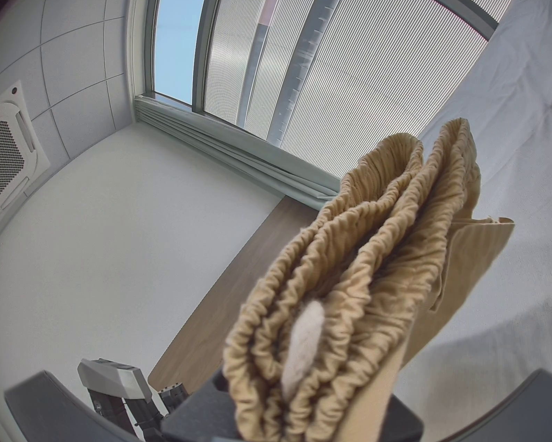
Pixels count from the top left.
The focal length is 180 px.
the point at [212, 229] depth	1.16 meters
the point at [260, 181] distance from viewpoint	1.38 meters
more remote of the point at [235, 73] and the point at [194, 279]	The point at [235, 73]
